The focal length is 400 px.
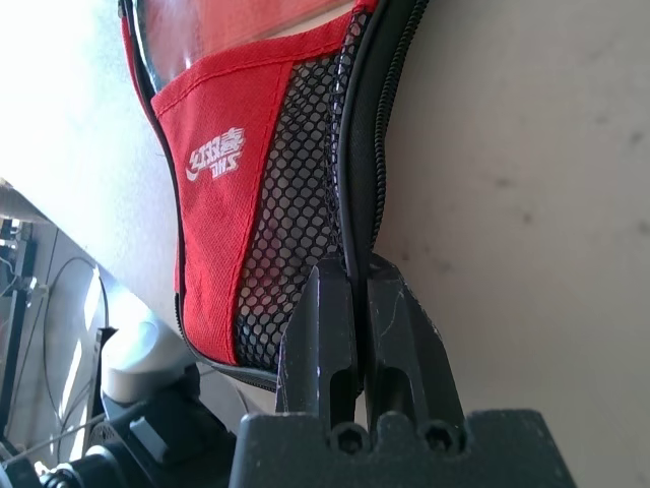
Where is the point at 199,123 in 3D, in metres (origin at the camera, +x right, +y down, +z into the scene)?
(-0.047, -0.047, 0.156)

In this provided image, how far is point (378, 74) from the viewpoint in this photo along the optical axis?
120mm

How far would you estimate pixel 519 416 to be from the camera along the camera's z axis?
0.060m

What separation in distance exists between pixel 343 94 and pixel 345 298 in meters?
0.061

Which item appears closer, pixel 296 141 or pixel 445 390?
pixel 445 390

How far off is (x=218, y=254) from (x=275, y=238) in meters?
0.026

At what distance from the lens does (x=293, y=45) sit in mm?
146

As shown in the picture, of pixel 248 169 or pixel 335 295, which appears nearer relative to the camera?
pixel 335 295

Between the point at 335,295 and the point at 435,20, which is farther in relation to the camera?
the point at 435,20

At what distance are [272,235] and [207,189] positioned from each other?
0.124 feet

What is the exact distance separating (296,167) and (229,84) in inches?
1.86

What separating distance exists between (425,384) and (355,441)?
21mm

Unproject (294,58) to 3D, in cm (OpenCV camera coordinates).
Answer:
(-0.9, -6.7, 14.3)

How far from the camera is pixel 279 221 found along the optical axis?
5.17 inches

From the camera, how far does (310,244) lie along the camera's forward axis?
0.414 ft

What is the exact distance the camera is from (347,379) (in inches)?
3.26

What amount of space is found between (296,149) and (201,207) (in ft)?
0.151

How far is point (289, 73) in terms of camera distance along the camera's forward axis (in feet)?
0.464

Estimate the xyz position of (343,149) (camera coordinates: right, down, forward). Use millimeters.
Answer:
(7, -27, 116)

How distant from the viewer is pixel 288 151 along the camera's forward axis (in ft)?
0.439

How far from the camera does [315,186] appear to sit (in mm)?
129
